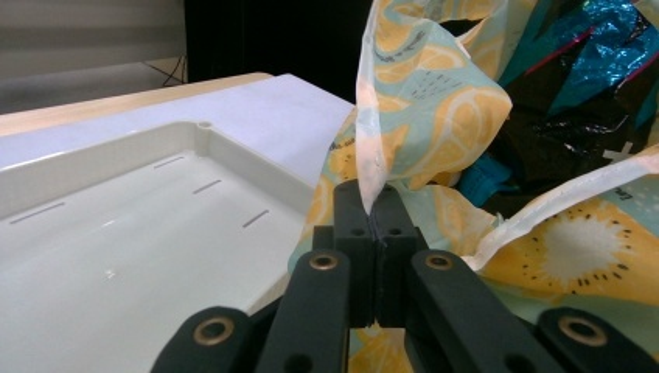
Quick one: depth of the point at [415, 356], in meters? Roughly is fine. 0.07 meters
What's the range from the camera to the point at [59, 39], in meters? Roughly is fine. 1.29 meters
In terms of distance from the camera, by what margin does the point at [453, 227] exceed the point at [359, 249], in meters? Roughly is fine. 0.04 meters
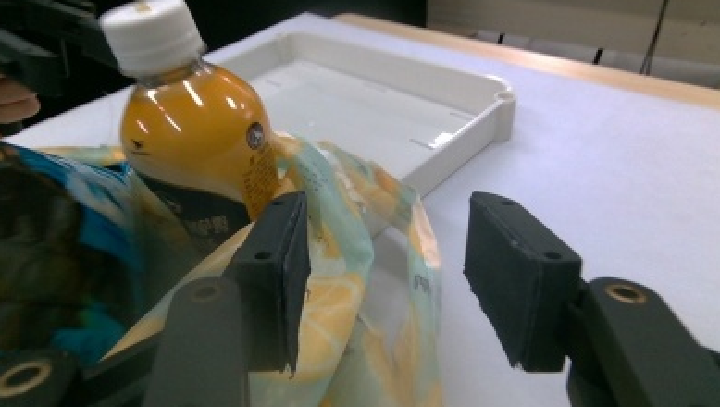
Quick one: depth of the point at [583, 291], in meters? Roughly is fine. 0.07 meters
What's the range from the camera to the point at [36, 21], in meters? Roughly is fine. 0.25 meters
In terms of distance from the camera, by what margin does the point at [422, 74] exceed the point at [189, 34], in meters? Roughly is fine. 0.24 meters
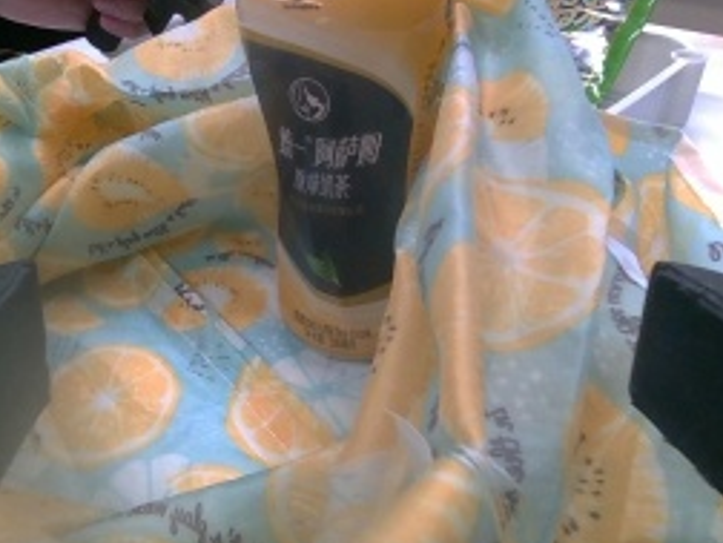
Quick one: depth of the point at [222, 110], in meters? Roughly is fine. 0.23 meters
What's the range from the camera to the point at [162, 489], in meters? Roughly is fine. 0.18 meters
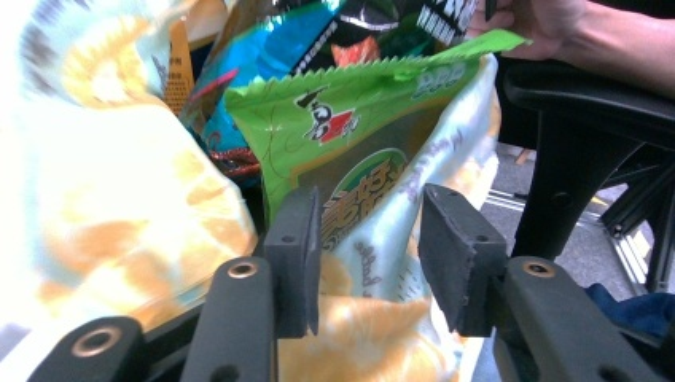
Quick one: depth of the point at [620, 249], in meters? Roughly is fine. 1.14 meters
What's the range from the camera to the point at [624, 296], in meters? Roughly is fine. 1.02 meters
